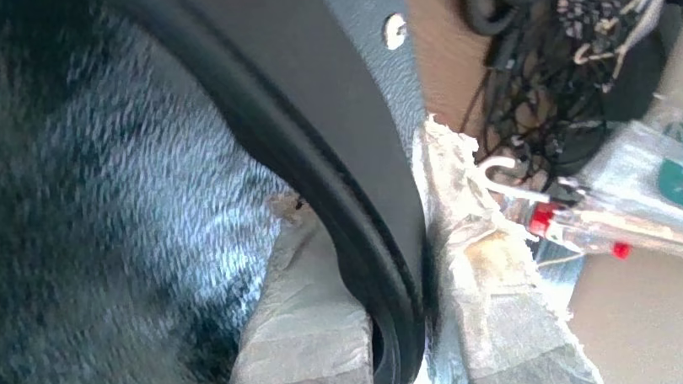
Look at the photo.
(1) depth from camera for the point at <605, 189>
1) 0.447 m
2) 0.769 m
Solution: 2
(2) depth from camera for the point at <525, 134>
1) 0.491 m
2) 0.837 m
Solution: 2
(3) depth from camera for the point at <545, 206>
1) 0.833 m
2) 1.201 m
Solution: 1
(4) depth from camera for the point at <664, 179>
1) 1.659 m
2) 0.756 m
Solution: 2
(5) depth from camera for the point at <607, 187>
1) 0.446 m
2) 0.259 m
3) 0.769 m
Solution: 3
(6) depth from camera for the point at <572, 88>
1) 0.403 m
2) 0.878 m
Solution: 2
